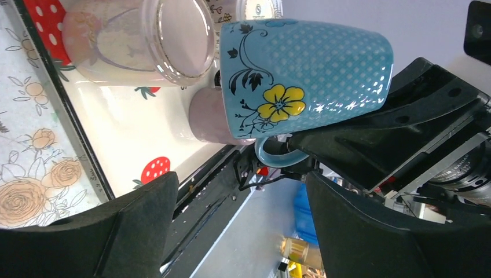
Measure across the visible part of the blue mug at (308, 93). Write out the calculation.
Actual size ≈ 10.5 cm
Edge pixels: (222, 93), (387, 93)
Apparent size = 387 - 222 = 165 px
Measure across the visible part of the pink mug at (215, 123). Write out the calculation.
Actual size ≈ 9.3 cm
Edge pixels: (195, 94), (229, 144)
Apparent size = √((229 - 195)² + (144 - 94)²) = 60 px
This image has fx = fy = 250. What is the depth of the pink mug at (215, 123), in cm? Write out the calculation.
Depth = focal length × actual size / apparent size = 250 × 9.3 / 60 = 38.8 cm
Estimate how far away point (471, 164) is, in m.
0.191
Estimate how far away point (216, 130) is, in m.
0.367
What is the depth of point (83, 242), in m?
0.060
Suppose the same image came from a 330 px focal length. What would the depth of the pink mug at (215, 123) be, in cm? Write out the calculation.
Depth = focal length × actual size / apparent size = 330 × 9.3 / 60 = 51.2 cm
